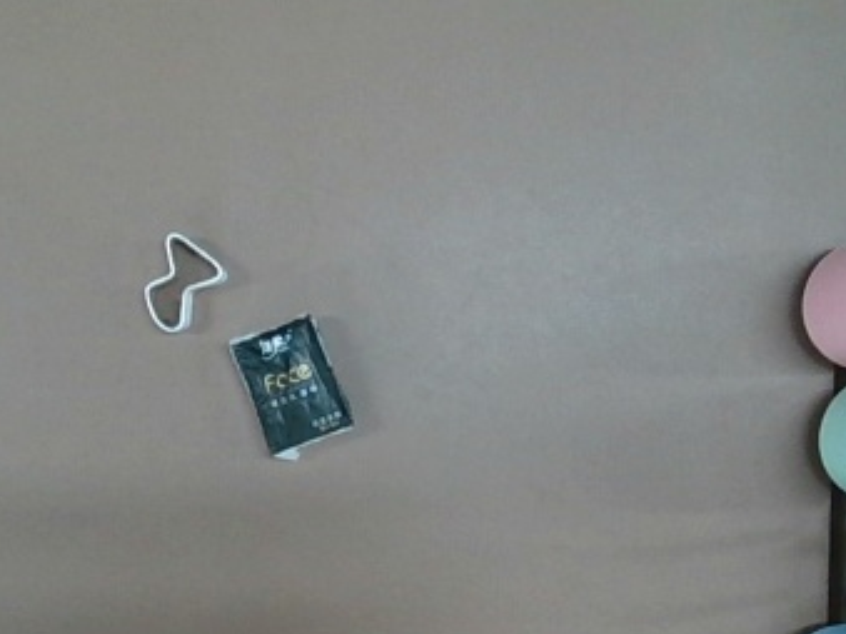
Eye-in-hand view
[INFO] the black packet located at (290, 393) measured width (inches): 2.1
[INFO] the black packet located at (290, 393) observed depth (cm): 57.8
